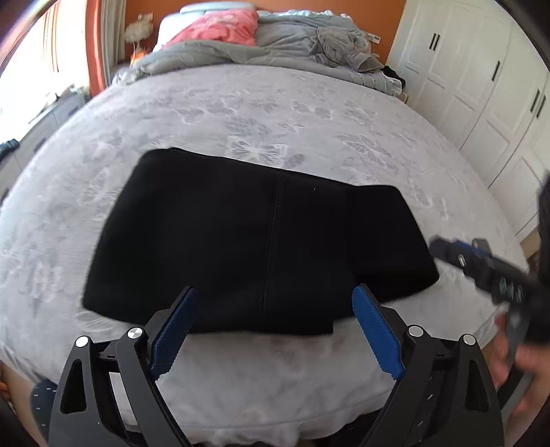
Measured from the camera, the surface at (301, 155) sits behind the surface at (262, 335) by 17.7 cm.
The real-world distance between the surface at (232, 350) and the surface at (120, 259) is approximately 13.2 cm.
As the crow flies, the surface at (169, 153) to the surface at (229, 280) is 17.7 cm.
In this image, the depth of the surface at (169, 153) is roughly 23.0 cm.
